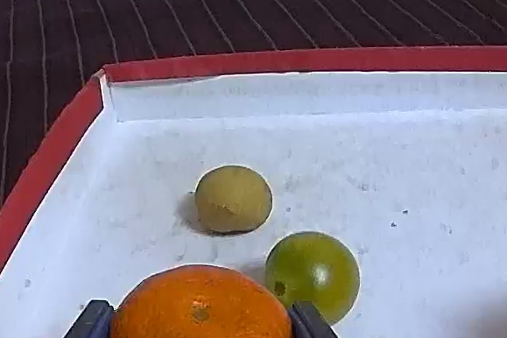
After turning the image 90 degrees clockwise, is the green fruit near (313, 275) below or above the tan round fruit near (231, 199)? Below.
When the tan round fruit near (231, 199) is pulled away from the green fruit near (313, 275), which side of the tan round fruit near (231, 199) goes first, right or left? Left.
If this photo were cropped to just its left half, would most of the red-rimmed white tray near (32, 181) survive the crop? Yes.
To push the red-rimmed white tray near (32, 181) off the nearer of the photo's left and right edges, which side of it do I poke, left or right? Right.
